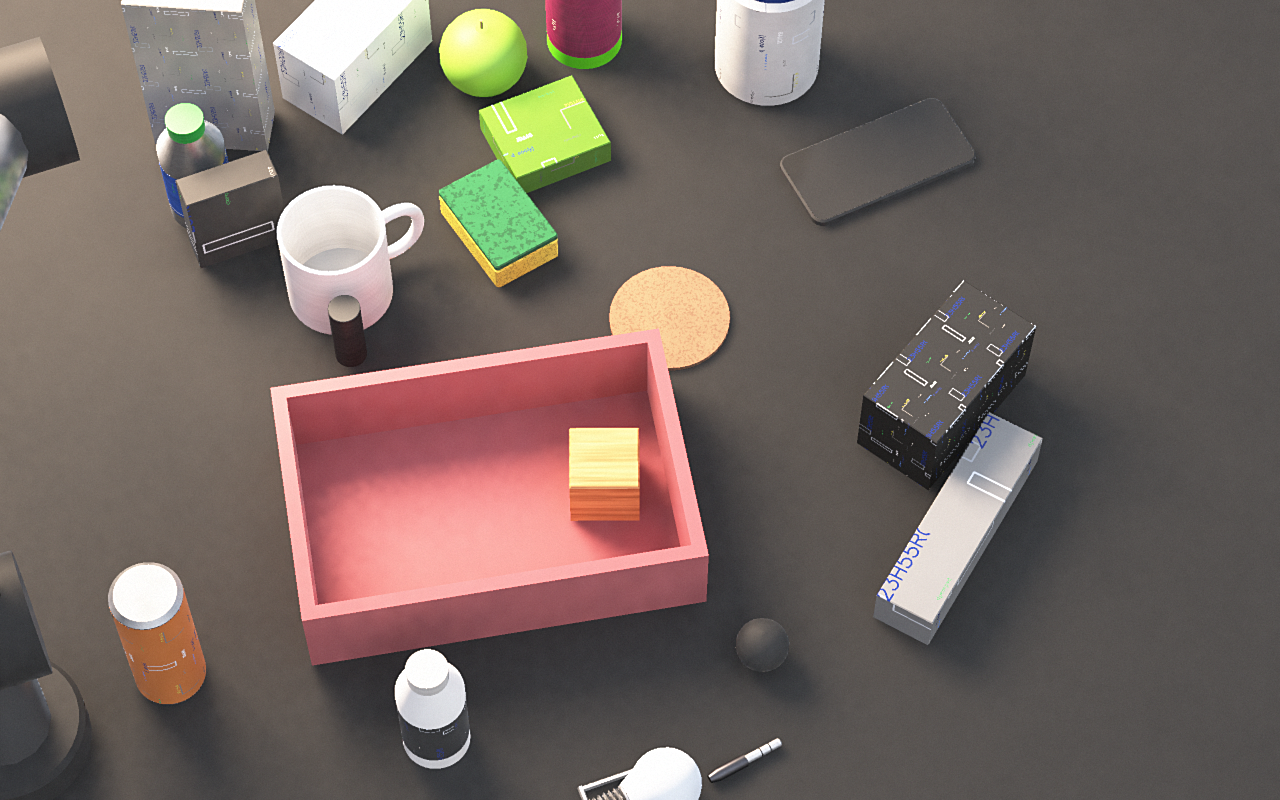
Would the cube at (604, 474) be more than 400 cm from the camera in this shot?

No.

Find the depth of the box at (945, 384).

217 cm.

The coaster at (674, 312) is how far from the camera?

229 cm.

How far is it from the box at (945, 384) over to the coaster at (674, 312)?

24 cm.

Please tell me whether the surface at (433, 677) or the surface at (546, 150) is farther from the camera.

The surface at (546, 150).

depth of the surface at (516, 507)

220 cm.

